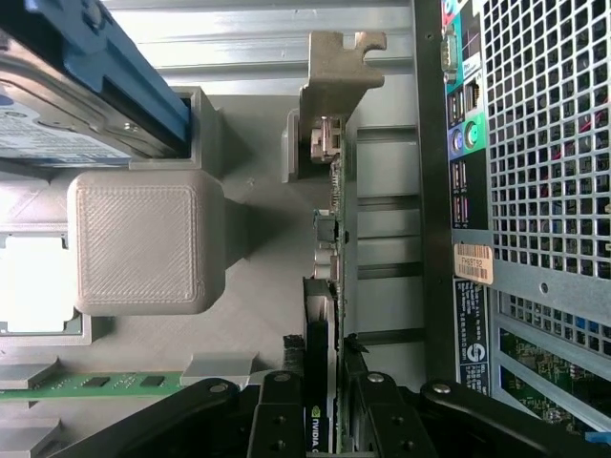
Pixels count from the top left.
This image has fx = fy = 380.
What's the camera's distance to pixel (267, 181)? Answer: 21.1 centimeters
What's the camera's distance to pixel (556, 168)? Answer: 12.5 centimeters
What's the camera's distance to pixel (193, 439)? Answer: 9.0 centimeters
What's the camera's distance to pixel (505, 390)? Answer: 20.4 centimeters
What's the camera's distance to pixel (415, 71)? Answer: 20.4 centimeters
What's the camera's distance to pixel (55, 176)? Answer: 20.4 centimeters
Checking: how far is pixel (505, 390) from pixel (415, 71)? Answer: 18.2 centimeters
